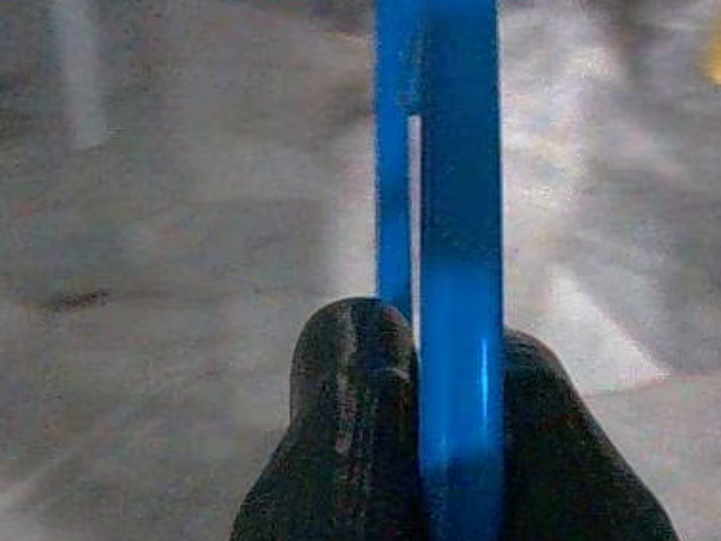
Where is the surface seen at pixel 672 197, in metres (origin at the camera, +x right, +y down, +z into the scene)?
(0.357, -0.083, 0.882)

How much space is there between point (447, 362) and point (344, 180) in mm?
825

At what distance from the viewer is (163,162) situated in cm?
88.7

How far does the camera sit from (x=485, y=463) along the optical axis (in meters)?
0.061

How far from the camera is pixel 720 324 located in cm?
81.0

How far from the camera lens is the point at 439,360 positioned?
63mm

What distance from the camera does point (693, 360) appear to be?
2.579 feet

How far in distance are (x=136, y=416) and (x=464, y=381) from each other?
710 millimetres

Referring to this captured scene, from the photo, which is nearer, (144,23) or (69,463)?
(69,463)

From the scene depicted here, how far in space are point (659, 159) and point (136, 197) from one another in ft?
1.977

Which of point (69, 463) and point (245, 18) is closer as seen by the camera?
point (69, 463)

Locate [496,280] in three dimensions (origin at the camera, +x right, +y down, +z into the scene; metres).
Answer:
(0.011, 0.001, 0.064)

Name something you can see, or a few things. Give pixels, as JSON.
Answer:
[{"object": "blue hanger", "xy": [458, 136]}]

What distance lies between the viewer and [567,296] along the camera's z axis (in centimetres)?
81.3

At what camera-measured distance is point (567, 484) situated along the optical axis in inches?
2.43

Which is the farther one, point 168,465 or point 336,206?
point 336,206

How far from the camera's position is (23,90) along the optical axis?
3.046 feet
